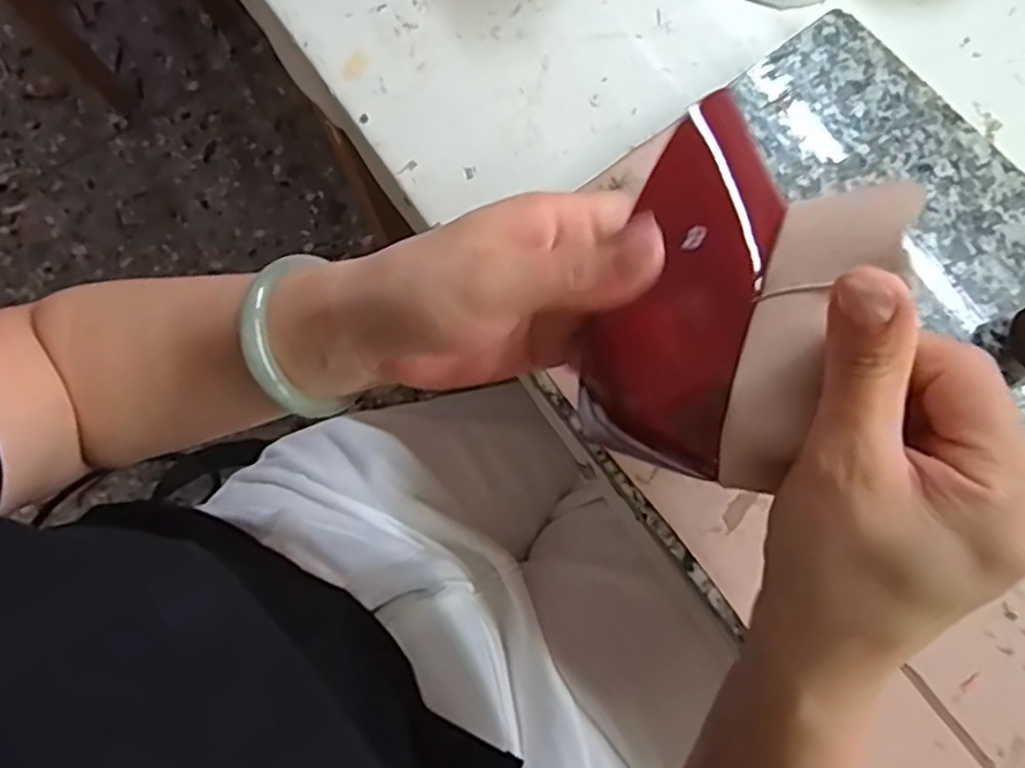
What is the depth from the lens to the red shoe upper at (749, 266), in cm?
22.9
